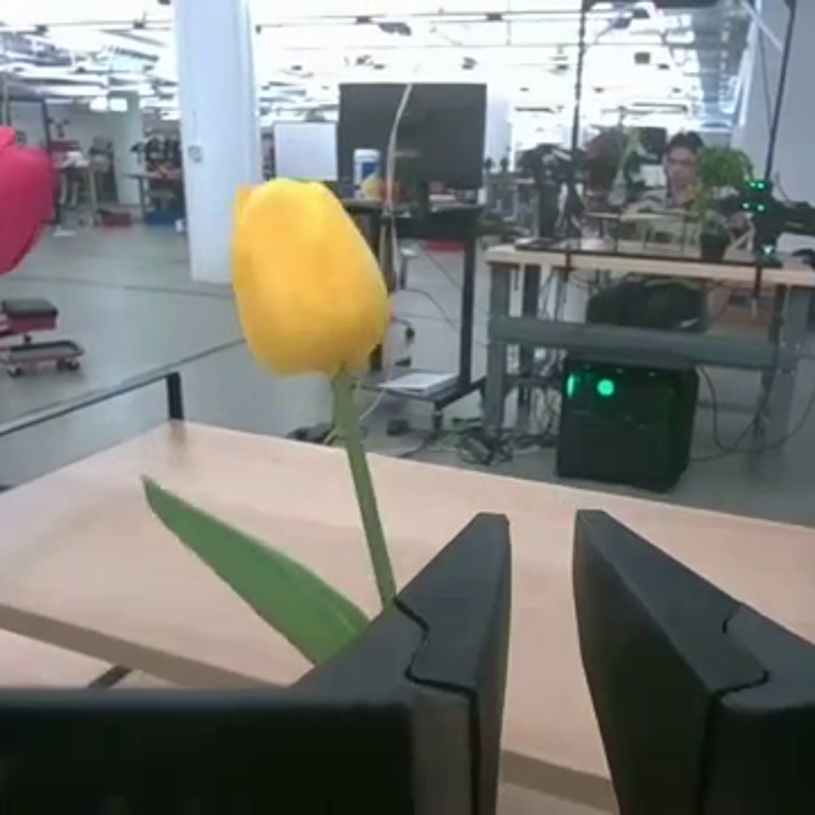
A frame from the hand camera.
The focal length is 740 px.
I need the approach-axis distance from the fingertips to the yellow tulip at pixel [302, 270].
It's 3.5 in.
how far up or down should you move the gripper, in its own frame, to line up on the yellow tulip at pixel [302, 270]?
Go 0.9 in up.
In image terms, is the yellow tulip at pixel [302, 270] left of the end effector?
yes
